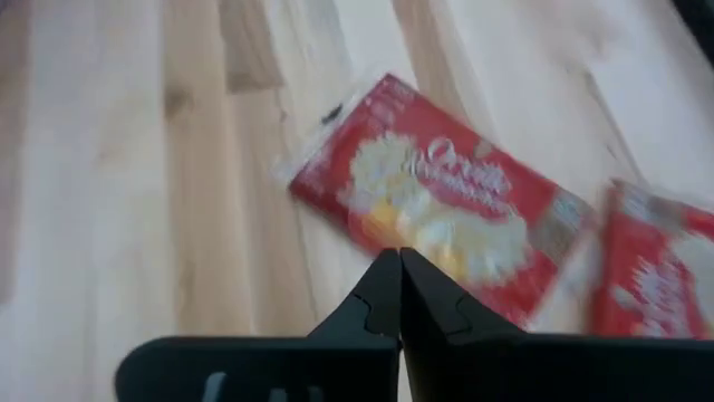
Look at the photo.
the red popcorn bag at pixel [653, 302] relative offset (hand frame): 15.7 centimetres to the right, 7.0 centimetres down, 7.7 centimetres forward
